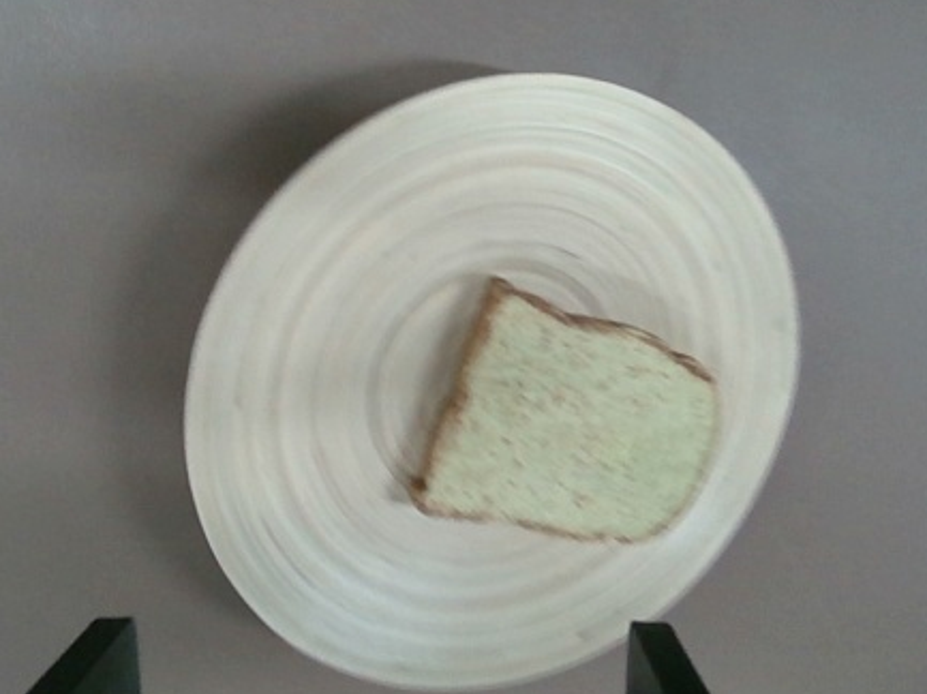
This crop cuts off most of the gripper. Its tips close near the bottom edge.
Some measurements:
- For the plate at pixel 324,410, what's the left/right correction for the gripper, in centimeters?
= left: 4.1
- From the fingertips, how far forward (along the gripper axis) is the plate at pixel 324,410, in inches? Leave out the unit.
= 8.8
